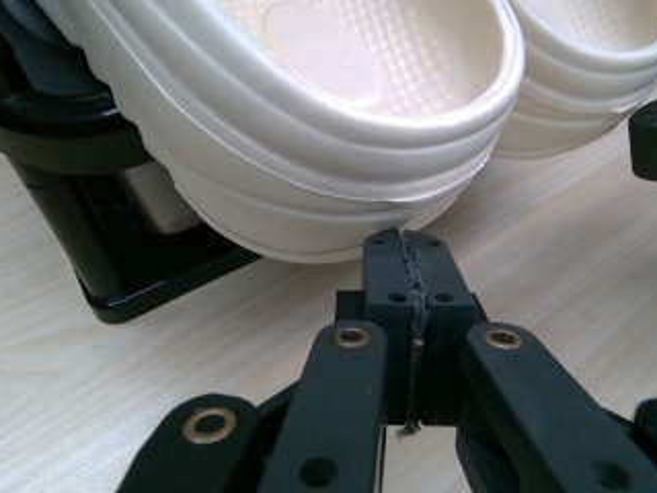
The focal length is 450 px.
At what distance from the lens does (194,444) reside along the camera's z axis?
56 mm

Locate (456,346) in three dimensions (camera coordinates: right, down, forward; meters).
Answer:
(0.023, 0.018, 0.079)

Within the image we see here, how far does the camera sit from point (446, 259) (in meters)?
0.09

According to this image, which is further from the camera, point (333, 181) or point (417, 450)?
point (417, 450)

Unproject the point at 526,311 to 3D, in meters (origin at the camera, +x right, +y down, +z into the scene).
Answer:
(0.100, 0.033, 0.217)

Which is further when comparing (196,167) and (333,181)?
(196,167)

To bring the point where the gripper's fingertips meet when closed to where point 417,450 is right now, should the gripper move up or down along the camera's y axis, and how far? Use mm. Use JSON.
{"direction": "down", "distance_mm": 74}

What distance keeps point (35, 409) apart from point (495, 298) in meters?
0.21

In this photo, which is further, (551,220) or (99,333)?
(551,220)

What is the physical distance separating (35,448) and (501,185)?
0.27 metres

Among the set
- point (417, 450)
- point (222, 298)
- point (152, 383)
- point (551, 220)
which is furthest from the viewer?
point (551, 220)

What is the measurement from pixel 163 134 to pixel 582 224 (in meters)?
0.24

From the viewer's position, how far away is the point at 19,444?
17.9 centimetres

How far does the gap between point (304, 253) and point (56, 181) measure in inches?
3.77

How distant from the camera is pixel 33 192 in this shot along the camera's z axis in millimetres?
162

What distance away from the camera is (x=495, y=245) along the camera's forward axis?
0.810 feet

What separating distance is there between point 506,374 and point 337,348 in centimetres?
2.6

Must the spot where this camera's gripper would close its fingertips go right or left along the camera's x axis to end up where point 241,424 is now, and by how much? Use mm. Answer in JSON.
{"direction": "left", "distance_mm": 30}

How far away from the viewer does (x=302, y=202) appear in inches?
3.83

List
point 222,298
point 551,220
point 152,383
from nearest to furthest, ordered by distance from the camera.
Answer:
point 152,383 → point 222,298 → point 551,220

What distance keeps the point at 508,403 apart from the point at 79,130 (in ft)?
0.46

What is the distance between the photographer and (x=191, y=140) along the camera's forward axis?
0.358ft

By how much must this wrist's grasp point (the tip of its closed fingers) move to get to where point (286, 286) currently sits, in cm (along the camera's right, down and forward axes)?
(-3.9, 1.3, 11.6)

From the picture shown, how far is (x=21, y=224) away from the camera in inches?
10.10

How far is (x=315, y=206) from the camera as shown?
0.323 feet

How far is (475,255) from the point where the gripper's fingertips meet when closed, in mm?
144

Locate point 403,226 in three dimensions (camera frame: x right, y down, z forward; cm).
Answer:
(2.0, -0.5, 11.9)
